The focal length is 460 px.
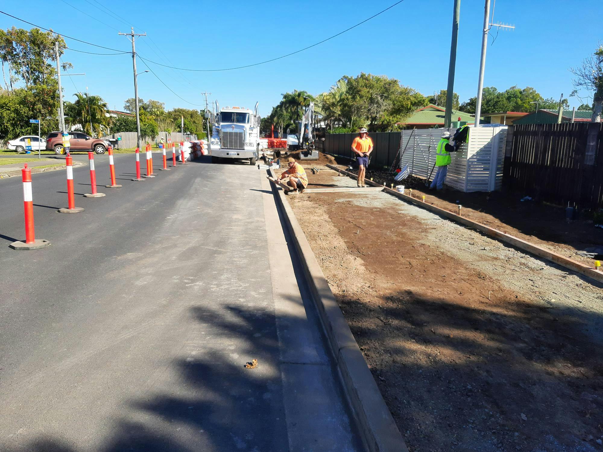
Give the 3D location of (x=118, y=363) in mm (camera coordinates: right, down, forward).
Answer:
(-1459, 1096, 3639)

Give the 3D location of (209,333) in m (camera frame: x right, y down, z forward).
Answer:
(-0.85, 1.00, 4.25)

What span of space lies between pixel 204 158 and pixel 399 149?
50.4ft

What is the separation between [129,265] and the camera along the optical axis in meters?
6.16

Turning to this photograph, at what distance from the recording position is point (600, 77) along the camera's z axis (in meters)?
27.5

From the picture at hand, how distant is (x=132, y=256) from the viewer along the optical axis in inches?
261

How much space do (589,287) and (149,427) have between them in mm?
5036

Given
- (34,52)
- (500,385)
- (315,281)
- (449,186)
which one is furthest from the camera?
(34,52)

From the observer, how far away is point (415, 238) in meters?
7.92

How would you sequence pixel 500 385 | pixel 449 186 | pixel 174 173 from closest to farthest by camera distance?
pixel 500 385, pixel 449 186, pixel 174 173

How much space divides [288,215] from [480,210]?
4703mm

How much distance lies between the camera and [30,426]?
2828mm

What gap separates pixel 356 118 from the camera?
49562 millimetres

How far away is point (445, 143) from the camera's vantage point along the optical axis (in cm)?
1372

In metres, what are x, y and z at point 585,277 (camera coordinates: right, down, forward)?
(3.57, 0.65, 5.73)

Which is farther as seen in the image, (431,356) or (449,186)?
(449,186)

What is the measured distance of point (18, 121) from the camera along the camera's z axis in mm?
40156

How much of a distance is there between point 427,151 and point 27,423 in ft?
51.0

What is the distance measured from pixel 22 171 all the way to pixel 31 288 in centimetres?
253

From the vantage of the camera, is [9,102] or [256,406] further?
[9,102]

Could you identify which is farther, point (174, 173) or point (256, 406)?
point (174, 173)

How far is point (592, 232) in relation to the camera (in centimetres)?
814

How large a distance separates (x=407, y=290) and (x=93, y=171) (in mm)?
9024
